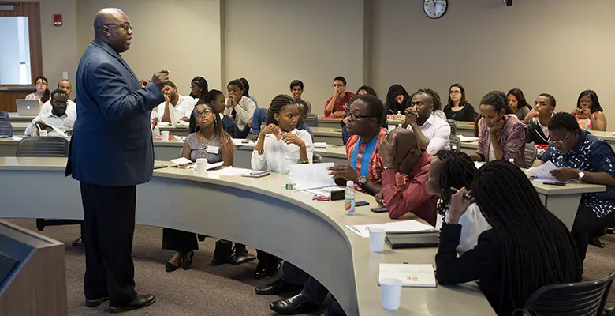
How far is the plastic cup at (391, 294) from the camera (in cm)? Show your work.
Endpoints: (391, 278), (391, 310)
Physical size ≈ 9.8 cm
Size in pixels = 310 - 278 = 32 px
Focal length ≈ 640 px
Distance = focal length * physical size / size in pixels = 640 * 9.8 / 32 = 196.0 cm
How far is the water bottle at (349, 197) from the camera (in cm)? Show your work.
Endpoints: (350, 180), (350, 214)
Physical size ≈ 16.9 cm
Size in pixels = 214 - 180 = 34 px
Distance = focal length * physical size / size in pixels = 640 * 16.9 / 34 = 318.1 cm
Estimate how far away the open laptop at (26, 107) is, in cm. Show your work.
Endpoints: (15, 106), (40, 107)
Physical size ≈ 35.4 cm
Size in pixels = sqrt((40 - 15)^2 + (107 - 106)^2) = 25 px
Distance = focal length * physical size / size in pixels = 640 * 35.4 / 25 = 906.2 cm
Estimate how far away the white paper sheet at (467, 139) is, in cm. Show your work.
Endpoints: (456, 136), (478, 139)
Physical size ≈ 23.6 cm
Size in pixels = sqrt((478 - 456)^2 + (139 - 136)^2) = 22 px
Distance = focal length * physical size / size in pixels = 640 * 23.6 / 22 = 686.5 cm
